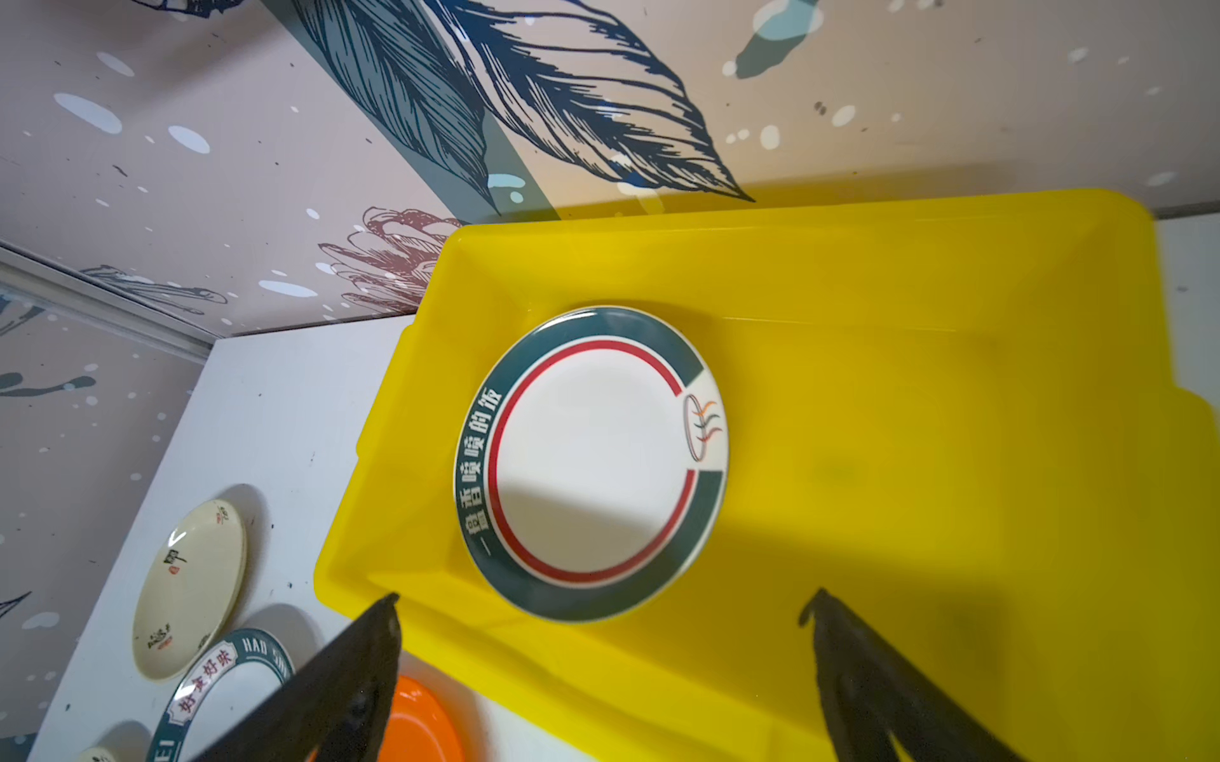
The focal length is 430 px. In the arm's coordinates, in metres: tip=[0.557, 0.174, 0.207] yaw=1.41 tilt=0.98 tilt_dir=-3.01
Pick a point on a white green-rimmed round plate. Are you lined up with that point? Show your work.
White green-rimmed round plate: at (591, 469)
Going straight down, the gripper lands at: (731, 611)
Offset right in the image ≈ -0.080 m
Offset up in the image ≈ 0.078 m
Image right, in the arm's axes = (cos(yaw), sin(yaw)) = (cos(1.41), sin(1.41)) = (0.160, 0.987)
Image up, in the arm's axes = (-sin(yaw), cos(yaw)) = (-0.987, 0.160)
Move = offset right × image right + offset up × image up = -0.080 × (0.160, 0.987) + 0.078 × (-0.987, 0.160) = (-0.090, -0.066) m
New position = tip + move = (0.557, 0.174) + (-0.090, -0.066) = (0.467, 0.108) m
Length of the move = √((-0.090)² + (-0.066)²) = 0.112 m
Lined up (within 0.02 m)? 0.112 ≥ 0.02, so no
